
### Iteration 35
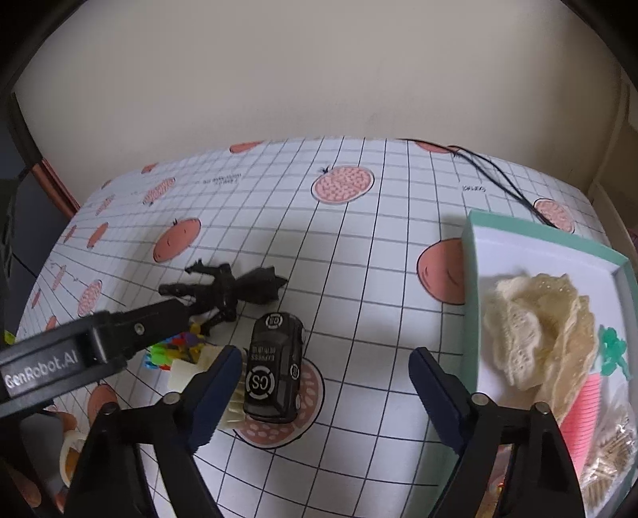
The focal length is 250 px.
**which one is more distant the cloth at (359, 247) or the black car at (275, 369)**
the cloth

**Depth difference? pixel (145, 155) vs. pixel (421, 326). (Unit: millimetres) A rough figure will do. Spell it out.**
three hundred twenty-six millimetres

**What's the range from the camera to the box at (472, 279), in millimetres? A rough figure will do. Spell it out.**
one hundred forty-one millimetres


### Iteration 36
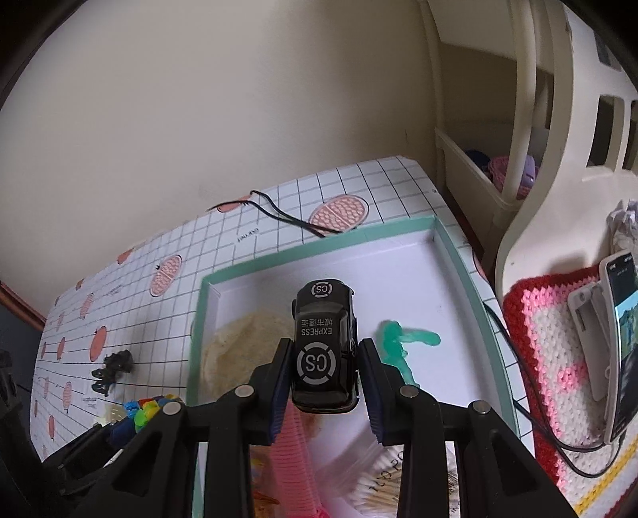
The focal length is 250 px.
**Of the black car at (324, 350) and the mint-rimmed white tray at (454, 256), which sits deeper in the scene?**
the mint-rimmed white tray

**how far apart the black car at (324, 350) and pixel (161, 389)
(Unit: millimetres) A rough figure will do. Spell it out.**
two hundred twenty-two millimetres

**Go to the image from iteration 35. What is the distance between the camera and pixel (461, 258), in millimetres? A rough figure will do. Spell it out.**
one hundred seventy-five millimetres

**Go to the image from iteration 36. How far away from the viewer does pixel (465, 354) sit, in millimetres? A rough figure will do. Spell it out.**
one hundred fifty-two millimetres

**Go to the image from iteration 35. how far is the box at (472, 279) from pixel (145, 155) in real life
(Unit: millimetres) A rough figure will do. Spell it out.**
seven hundred sixty-nine millimetres

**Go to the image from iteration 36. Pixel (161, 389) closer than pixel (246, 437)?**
nope

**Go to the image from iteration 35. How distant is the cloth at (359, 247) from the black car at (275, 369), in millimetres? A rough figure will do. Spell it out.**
one hundred sixteen millimetres

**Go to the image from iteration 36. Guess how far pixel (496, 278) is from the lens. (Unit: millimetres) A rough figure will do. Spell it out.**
one hundred seventy-five millimetres

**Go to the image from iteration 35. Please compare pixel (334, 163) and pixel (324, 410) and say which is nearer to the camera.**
pixel (324, 410)

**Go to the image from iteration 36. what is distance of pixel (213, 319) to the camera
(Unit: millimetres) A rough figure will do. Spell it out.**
two hundred twenty-three millimetres

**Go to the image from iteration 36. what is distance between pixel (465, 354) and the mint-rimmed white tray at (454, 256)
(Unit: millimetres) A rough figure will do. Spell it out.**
seventy-four millimetres

